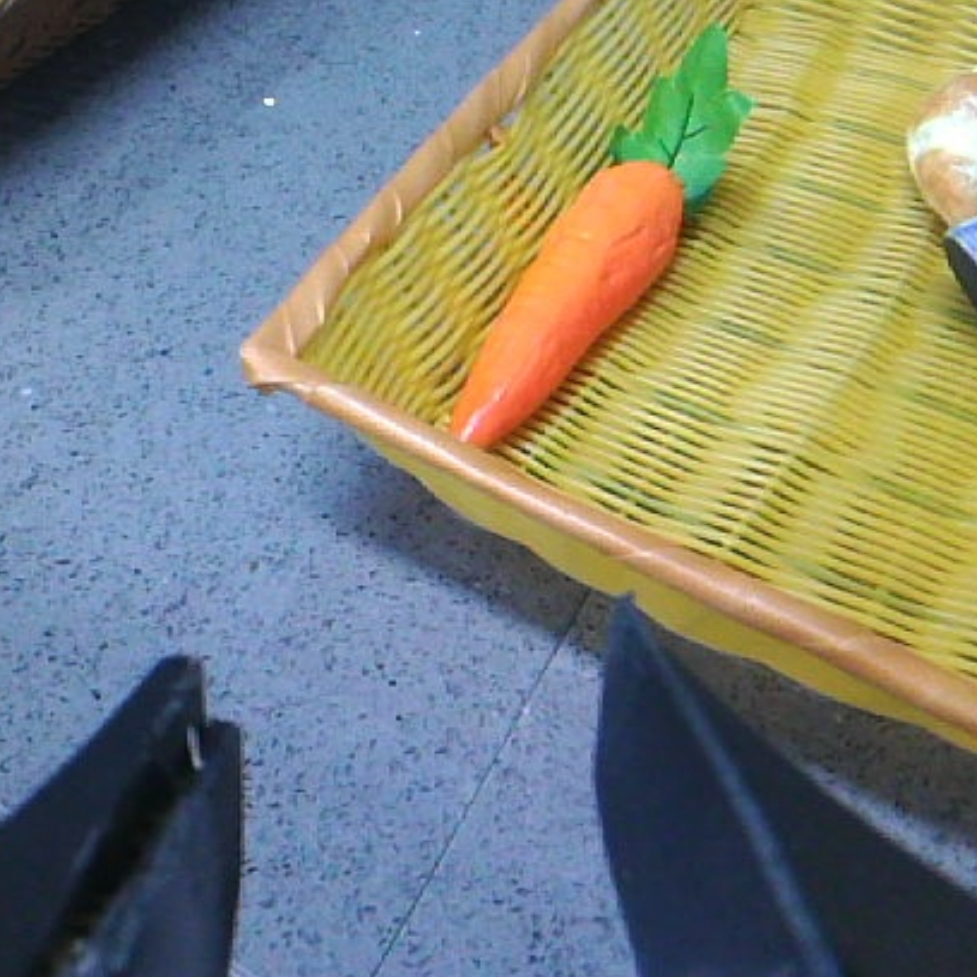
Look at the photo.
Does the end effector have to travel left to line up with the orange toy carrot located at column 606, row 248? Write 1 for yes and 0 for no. 0
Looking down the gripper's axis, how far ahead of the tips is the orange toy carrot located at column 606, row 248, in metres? 0.281
